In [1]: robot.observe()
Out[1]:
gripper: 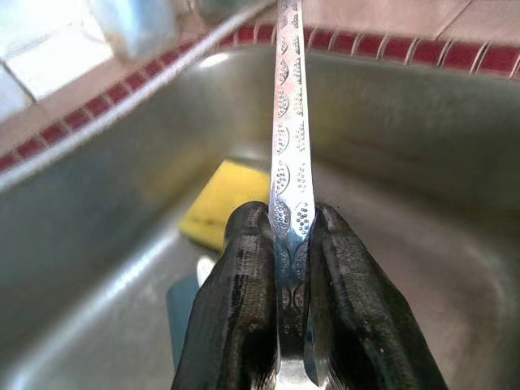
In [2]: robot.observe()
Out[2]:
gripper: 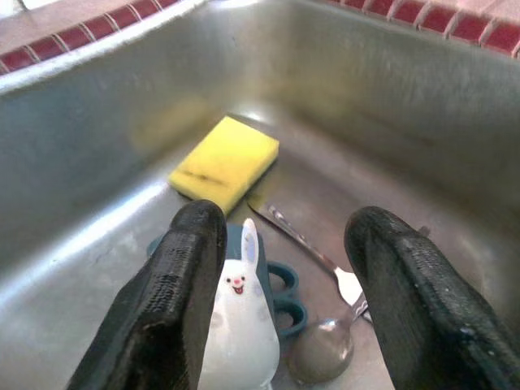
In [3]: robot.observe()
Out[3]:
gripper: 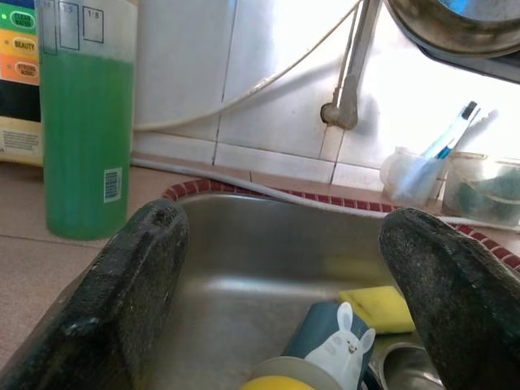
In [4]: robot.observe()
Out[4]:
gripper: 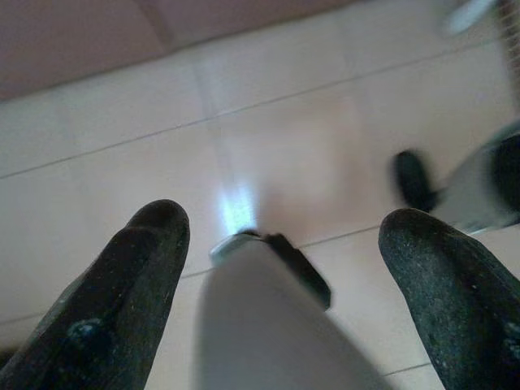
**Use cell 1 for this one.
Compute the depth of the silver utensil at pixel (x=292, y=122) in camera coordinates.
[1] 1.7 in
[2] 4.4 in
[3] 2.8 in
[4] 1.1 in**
2

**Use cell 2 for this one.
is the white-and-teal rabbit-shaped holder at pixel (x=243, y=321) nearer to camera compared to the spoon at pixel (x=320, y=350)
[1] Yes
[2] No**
1

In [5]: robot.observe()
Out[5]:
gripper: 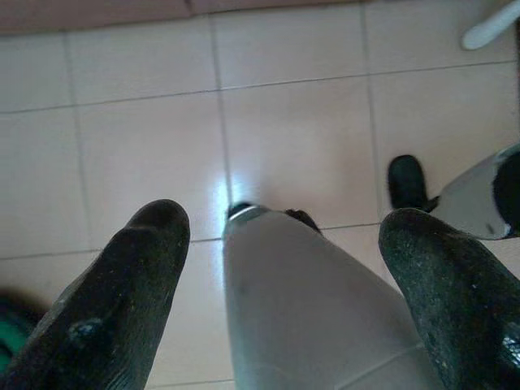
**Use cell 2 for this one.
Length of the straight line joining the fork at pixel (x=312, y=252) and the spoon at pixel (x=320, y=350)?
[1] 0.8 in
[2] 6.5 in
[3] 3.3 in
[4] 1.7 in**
3

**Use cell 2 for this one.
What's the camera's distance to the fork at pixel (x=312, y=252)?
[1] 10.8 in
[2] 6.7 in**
1

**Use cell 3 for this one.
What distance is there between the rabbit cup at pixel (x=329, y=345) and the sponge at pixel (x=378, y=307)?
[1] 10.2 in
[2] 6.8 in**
2

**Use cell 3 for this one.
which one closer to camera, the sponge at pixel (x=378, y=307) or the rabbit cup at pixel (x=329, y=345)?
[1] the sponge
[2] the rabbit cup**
2

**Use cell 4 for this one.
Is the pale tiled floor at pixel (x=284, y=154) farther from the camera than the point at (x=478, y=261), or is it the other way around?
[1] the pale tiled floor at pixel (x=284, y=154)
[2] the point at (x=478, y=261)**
1

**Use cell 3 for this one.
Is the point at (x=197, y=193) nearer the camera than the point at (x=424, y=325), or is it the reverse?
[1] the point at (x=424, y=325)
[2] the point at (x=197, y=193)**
1

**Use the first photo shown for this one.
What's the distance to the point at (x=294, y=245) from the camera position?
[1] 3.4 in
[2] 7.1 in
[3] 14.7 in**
1

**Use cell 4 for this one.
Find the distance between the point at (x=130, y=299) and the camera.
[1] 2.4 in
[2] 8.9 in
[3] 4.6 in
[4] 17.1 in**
1

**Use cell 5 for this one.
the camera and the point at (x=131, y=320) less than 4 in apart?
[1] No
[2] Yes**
2

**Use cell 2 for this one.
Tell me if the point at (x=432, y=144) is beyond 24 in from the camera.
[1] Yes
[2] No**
2

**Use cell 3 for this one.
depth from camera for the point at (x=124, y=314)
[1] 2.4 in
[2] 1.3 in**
1

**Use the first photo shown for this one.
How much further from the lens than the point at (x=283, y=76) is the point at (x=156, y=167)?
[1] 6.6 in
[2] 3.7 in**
1

